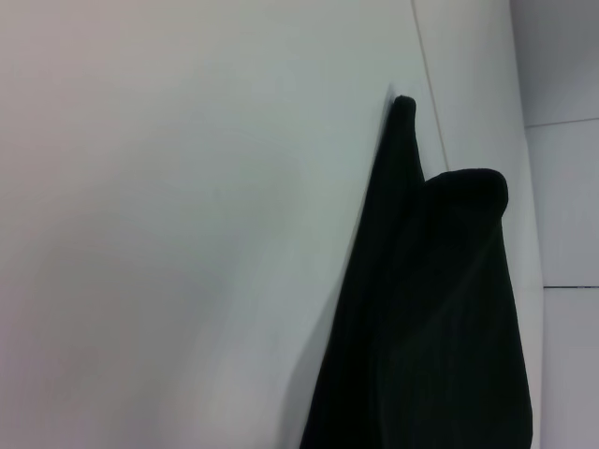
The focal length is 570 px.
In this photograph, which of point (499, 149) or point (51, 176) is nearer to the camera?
point (51, 176)

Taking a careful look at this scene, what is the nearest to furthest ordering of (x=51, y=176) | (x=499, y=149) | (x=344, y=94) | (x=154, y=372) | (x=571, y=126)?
(x=51, y=176)
(x=154, y=372)
(x=344, y=94)
(x=499, y=149)
(x=571, y=126)

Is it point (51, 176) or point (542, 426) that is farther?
point (542, 426)

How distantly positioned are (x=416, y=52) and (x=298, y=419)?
0.850 feet

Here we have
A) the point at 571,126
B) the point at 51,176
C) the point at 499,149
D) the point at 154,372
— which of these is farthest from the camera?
the point at 571,126

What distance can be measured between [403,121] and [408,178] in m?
0.031

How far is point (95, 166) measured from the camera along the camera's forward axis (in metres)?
0.118

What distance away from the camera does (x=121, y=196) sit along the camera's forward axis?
12.4 cm

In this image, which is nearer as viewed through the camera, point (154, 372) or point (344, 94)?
point (154, 372)

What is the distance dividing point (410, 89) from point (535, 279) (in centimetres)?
80.2

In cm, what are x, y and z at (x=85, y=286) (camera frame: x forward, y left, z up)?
(11.4, 4.1, -1.2)

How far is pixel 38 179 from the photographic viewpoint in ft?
0.347

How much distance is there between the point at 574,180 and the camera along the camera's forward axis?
1.061 meters

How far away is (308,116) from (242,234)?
0.220 feet

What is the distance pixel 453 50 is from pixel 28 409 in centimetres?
45.1

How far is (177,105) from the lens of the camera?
0.472ft

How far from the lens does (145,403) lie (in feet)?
0.420

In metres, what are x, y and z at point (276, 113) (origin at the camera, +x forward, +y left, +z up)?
(0.192, 0.006, 0.038)

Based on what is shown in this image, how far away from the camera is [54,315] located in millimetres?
107

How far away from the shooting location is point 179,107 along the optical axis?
0.144m

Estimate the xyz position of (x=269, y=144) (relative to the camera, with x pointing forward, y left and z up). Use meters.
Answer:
(0.186, 0.008, 0.027)

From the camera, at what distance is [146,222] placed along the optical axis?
0.131 meters

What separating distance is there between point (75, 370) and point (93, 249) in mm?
24
